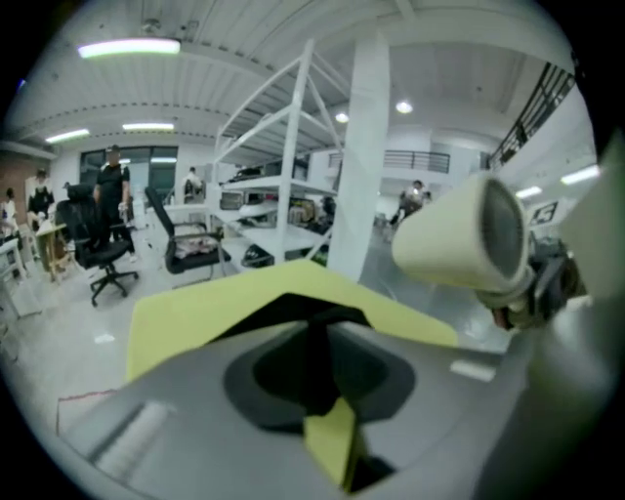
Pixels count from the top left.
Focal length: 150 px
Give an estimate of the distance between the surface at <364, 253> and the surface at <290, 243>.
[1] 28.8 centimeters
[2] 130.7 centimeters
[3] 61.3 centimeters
3
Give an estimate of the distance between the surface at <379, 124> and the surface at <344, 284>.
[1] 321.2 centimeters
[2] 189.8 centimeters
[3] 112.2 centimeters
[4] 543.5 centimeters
3
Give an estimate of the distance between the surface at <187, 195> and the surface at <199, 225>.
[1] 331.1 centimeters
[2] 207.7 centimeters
1
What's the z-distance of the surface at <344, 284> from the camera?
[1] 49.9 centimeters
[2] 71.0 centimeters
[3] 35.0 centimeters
1
